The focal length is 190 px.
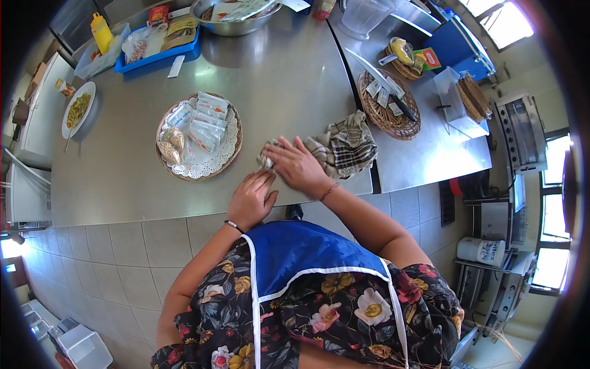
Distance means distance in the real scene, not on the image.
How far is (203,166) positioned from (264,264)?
0.264 m

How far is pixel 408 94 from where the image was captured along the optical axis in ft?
1.643

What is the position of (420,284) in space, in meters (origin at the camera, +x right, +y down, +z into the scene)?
(0.168, 0.119, 0.176)

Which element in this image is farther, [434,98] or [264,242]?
[434,98]

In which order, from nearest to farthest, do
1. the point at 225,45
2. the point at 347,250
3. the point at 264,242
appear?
the point at 347,250 → the point at 264,242 → the point at 225,45

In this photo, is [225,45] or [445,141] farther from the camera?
[445,141]

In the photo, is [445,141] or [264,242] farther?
[445,141]

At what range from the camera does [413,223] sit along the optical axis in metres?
1.511

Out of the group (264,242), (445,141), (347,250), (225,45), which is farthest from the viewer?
(445,141)

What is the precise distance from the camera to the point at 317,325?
167mm

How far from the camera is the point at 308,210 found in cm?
130.4

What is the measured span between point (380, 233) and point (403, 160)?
0.322 m

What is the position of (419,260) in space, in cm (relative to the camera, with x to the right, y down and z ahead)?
(23.6, 12.5, 26.3)

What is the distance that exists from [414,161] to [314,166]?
38.9 cm

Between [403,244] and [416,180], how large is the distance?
0.334 metres

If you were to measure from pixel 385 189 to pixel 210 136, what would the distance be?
480 mm

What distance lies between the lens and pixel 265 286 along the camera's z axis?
0.218m

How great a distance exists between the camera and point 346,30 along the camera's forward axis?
1.773ft

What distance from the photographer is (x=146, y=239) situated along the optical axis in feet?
3.678

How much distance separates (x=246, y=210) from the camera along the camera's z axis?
379 millimetres

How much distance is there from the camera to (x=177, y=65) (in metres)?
0.401

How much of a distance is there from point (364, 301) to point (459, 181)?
6.944 feet

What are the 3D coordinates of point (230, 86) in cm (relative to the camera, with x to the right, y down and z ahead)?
(-51.8, -94.3, 147.5)
